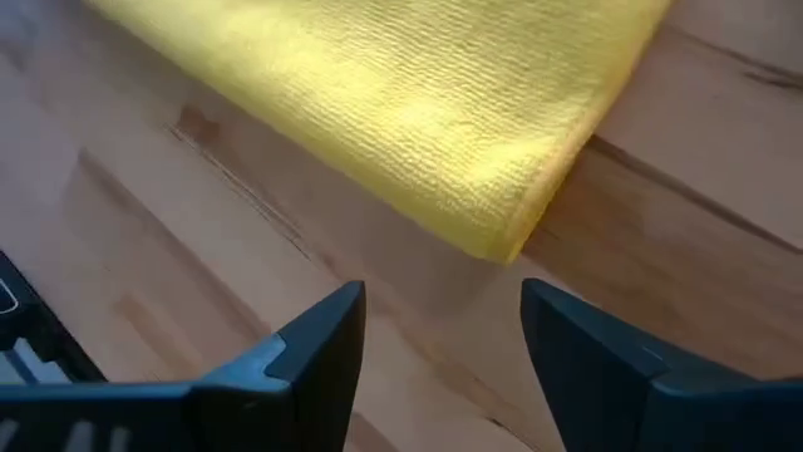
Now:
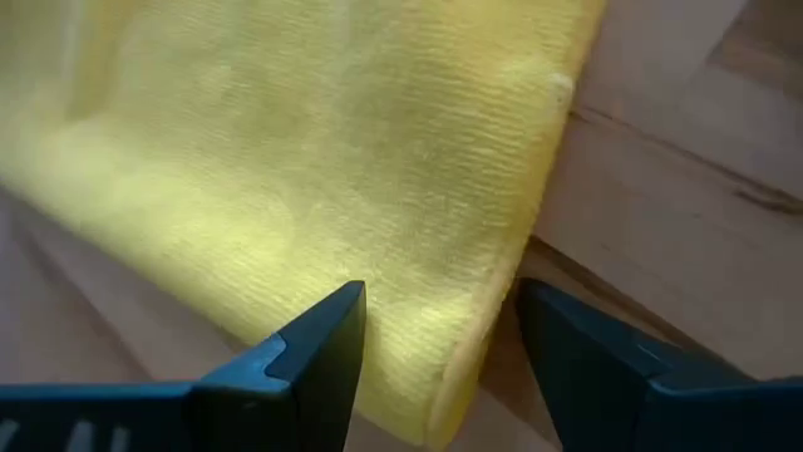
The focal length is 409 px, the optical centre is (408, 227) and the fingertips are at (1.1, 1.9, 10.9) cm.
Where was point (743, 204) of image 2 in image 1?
[749, 82]
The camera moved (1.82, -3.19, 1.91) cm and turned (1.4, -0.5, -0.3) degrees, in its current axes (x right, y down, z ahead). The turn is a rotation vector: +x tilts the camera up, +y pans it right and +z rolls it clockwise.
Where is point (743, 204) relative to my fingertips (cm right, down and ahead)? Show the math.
Match in image 1: (749, 82)
Lens distortion: small
Without the rotation = (749, 82) rotated by (-1.4, 0.5, 0.3) degrees = (753, 94)
Parallax in y = 94 - 204 = -110 px
Pixels from centre = 94 - 227 = -133 px
Depth = (focal length * move down - pixels from centre * move ahead) / parallax = (409 * (-3.19) - (-133) * 1.91) / (-110) = (-1304.71 - (-254.03)) / (-110) = -1050.68 / (-110) = 9.6 cm
Right of the camera = (x - centre x) * depth / focal length = (743 - 408) * 9.6 / 409 = 7.9 cm
Down from the camera = (y - centre y) * depth / focal length = (204 - 227) * 9.6 / 409 = -0.5 cm
From the fingertips = (right, down, depth) - fingertips = (7.9, -0.5, 9.6) - (1.1, 1.9, 10.9) = (6.8, -2.4, -1.3) cm
Between the fingers? no
